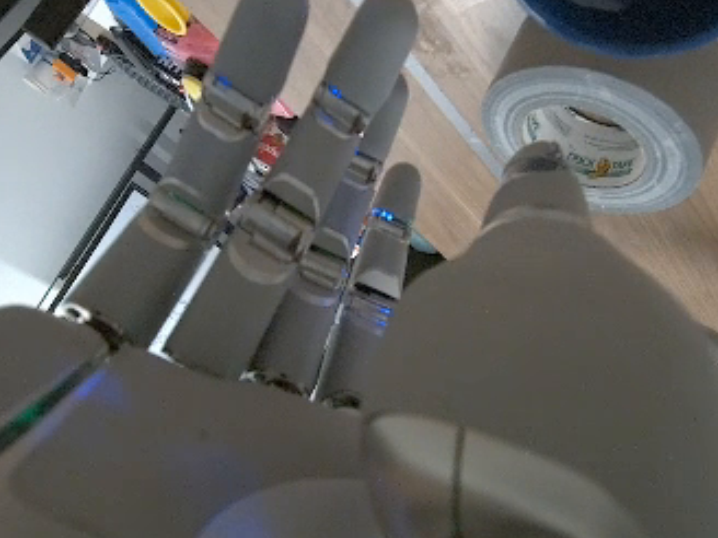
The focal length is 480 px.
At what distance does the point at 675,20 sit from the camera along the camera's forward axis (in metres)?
0.156

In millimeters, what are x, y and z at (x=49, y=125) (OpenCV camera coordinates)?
(-1226, -524, 1922)

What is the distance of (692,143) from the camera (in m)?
0.260

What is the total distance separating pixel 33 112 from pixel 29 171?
21.3 centimetres

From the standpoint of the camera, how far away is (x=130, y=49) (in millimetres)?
952

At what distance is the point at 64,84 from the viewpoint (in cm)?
184.3

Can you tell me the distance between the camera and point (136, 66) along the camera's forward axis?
0.991 m

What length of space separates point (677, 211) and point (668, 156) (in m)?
0.146

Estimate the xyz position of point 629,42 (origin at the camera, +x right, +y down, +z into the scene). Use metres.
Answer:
(0.089, -0.069, 0.161)

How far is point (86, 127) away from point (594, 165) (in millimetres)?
2115

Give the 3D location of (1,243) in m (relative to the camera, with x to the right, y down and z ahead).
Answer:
(-1.408, -0.091, 1.908)

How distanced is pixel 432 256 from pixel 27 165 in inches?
69.76

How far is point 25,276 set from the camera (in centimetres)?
195.8

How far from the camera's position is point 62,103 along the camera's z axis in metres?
1.925

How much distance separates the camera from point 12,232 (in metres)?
1.918

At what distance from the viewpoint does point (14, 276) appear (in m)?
1.941

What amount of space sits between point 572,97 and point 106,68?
192.4cm
